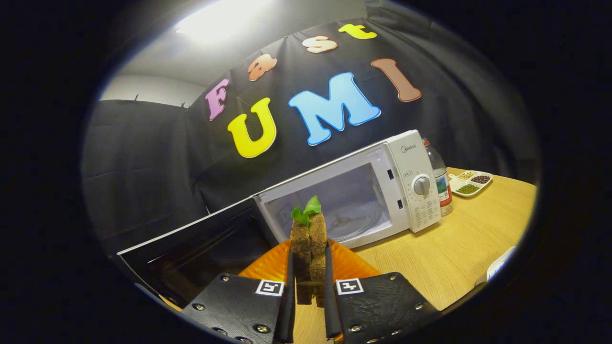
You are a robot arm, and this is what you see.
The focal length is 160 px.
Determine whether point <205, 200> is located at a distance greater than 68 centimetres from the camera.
yep
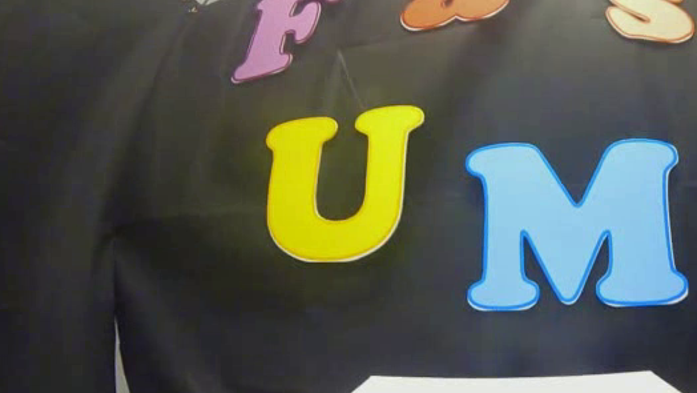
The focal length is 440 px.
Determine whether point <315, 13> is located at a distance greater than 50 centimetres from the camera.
yep
